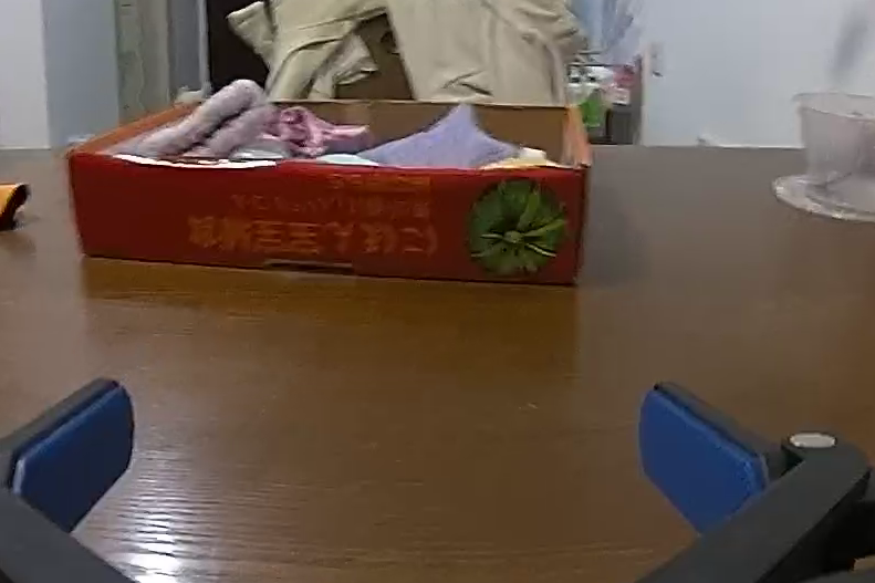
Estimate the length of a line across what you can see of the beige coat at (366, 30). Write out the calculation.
Actual size ≈ 59.5 cm
Edge pixels: (236, 30), (581, 30)
Size in pixels = 581 - 236 = 345 px
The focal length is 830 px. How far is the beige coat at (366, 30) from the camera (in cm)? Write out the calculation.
Distance from the camera = focal length · actual size / size in pixels = 830 · 59.5 / 345 = 143.1 cm
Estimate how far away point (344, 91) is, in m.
1.362
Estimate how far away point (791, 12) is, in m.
1.217
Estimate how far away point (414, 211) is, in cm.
47.4
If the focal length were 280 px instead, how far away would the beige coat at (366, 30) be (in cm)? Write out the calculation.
Distance from the camera = focal length · actual size / size in pixels = 280 · 59.5 / 345 = 48.3 cm
